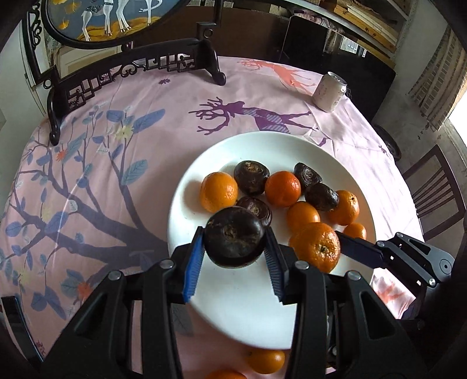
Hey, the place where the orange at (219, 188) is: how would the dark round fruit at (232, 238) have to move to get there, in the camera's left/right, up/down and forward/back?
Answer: Left by 1.2 cm; up by 2.9 cm; forward by 5.9 cm.
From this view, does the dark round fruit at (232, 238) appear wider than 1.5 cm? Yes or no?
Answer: Yes.
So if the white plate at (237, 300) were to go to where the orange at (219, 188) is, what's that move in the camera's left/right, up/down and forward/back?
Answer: Left by 1.7 cm; up by 10.7 cm; forward by 2.0 cm.
